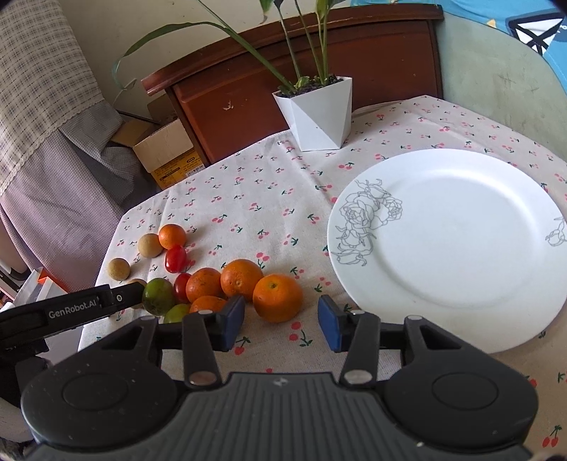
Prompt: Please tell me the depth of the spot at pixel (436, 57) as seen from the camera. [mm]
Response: It's 329 millimetres away.

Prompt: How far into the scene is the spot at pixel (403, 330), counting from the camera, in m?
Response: Looks like 0.083 metres.

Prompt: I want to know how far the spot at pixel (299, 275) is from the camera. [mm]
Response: The spot at pixel (299, 275) sits about 197 millimetres away.

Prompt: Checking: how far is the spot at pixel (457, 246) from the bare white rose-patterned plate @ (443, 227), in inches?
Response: Around 0.9 inches.

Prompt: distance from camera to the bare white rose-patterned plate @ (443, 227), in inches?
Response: 6.9 inches or so.

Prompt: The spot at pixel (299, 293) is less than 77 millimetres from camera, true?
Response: Nope

